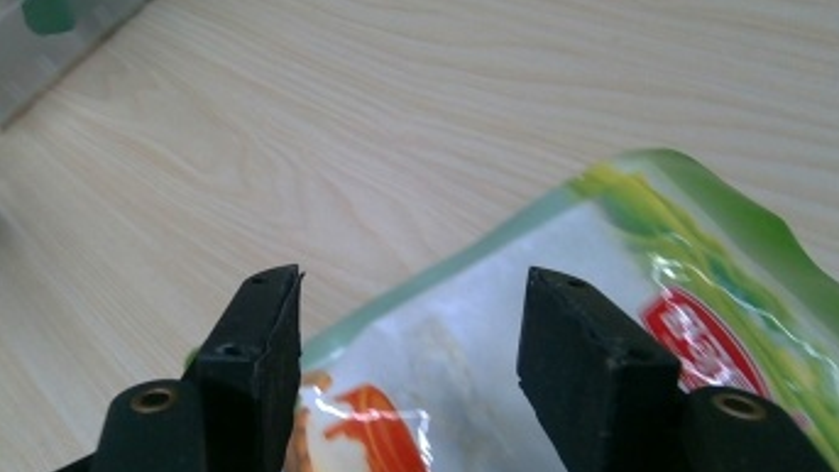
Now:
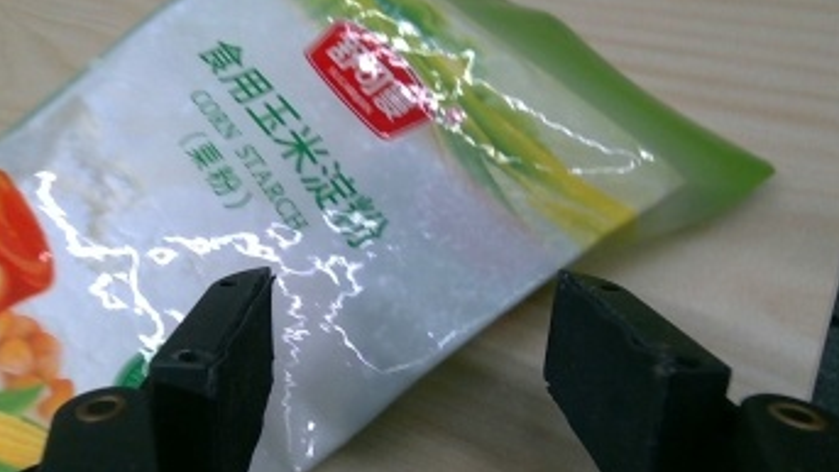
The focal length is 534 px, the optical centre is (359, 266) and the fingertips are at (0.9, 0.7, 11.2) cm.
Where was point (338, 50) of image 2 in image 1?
[673, 318]
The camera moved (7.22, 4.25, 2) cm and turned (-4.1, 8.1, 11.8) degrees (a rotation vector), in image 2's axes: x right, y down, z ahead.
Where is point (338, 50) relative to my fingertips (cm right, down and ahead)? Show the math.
In image 1: (673, 318)
Lens distortion: small
Without the rotation = (673, 318) rotated by (4.1, -8.1, -11.8) degrees = (579, 224)
Shift in x = 579 − 338 = 241 px
Pixels from centre = 579 − 359 = 220 px
Depth = (focal length × move right − pixels from centre × move ahead) ÷ shift = (534 × 7.22 − 220 × 2) ÷ 241 = (3855.48 − 440) ÷ 241 = 3415.48 ÷ 241 = 14.2 cm
Right of the camera = (x − centre x) × depth ÷ focal length = (338 − 359) × 14.2 ÷ 534 = -0.6 cm
Down from the camera = (y − centre y) × depth ÷ focal length = (50 − 266) × 14.2 ÷ 534 = -5.7 cm
From the fingertips = (right, down, depth) − fingertips = (-0.6, -5.7, 14.2) − (0.9, 0.7, 11.2) = (-1.5, -6.4, 3.0) cm
Between the fingers? no
